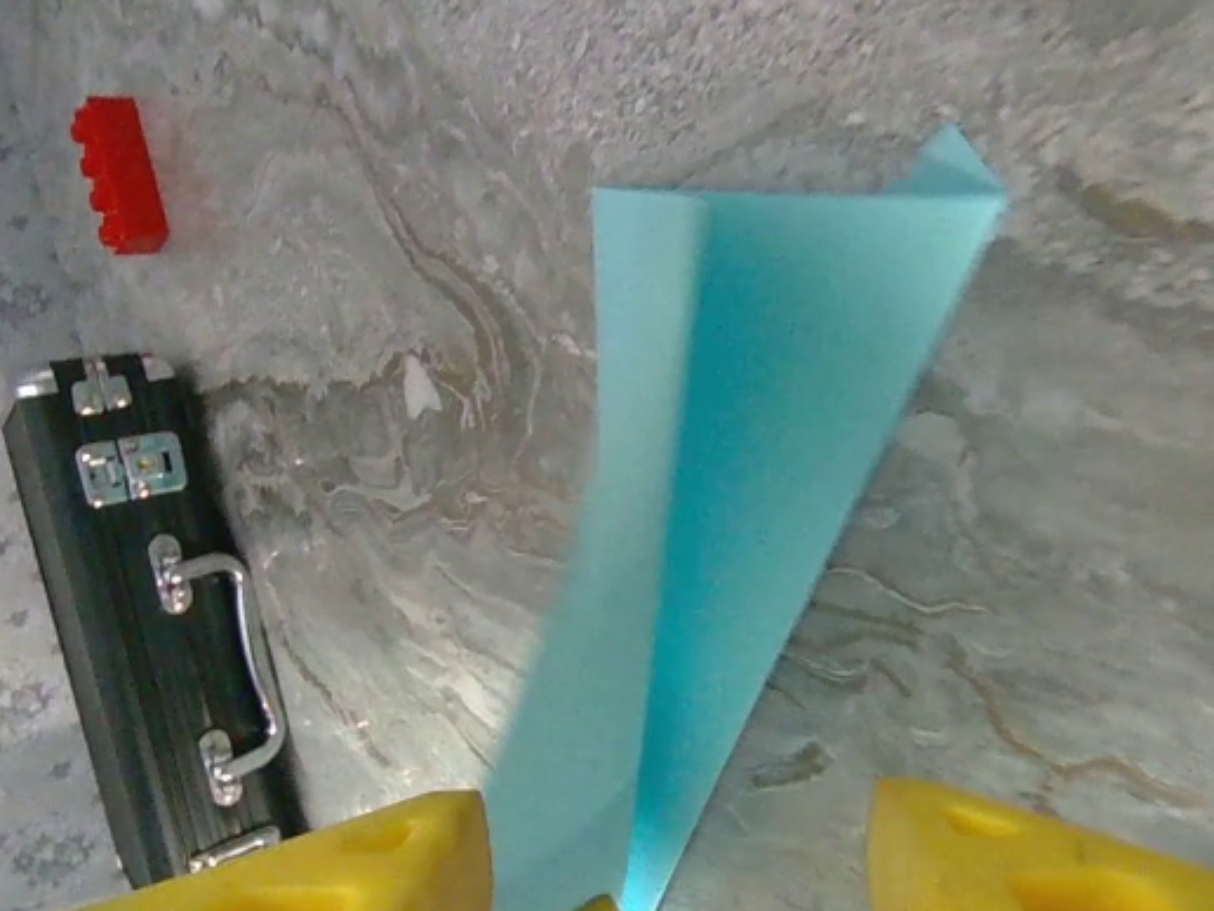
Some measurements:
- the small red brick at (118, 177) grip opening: 28 mm
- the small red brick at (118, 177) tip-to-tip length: 69 mm
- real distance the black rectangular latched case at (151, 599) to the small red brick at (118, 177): 190 mm
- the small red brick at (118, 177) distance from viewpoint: 408 mm
